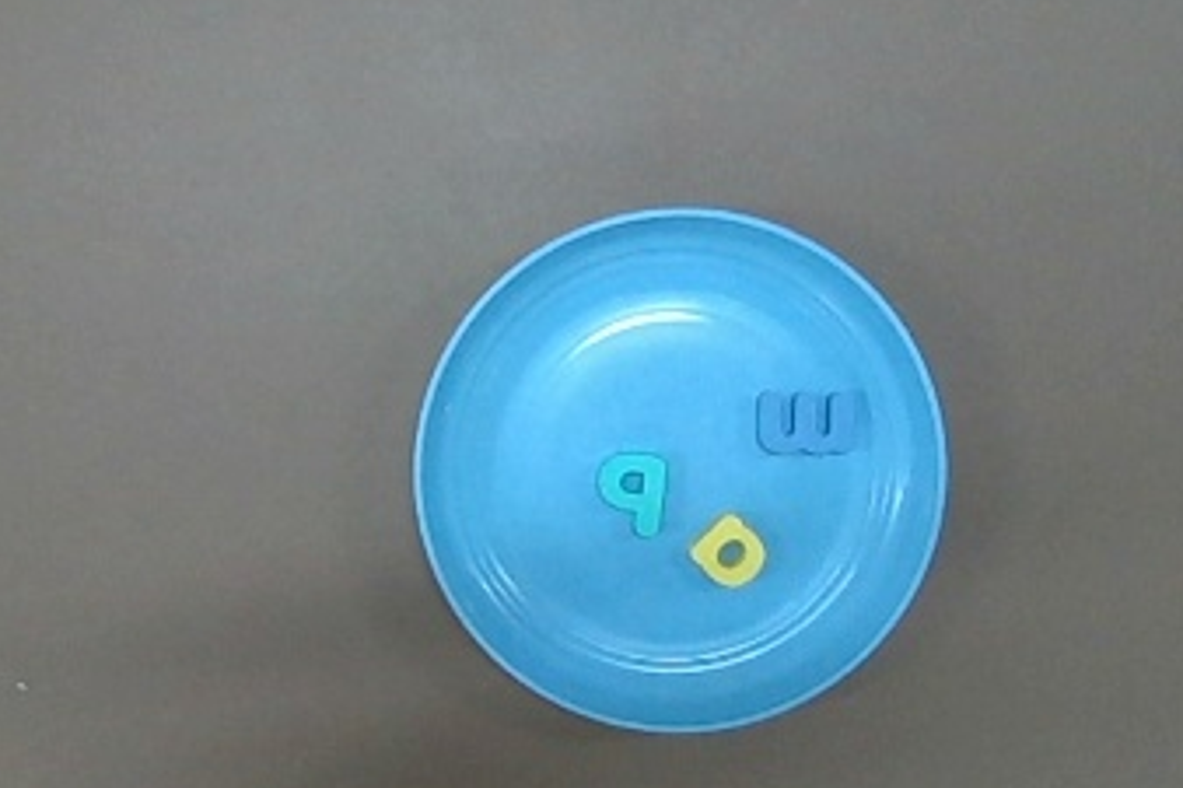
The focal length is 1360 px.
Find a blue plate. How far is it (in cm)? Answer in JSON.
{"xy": [680, 457], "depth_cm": 52.6}
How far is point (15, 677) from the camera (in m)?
0.553
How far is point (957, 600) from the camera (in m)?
0.529
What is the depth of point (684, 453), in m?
0.526
